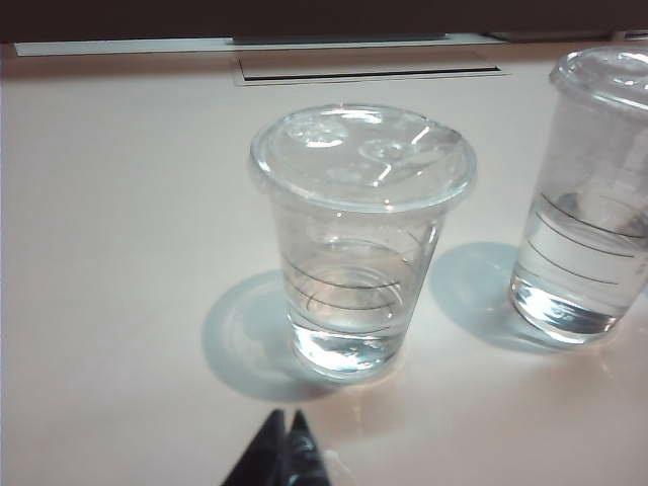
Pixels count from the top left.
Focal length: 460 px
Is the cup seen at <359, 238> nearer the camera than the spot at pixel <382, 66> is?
Yes
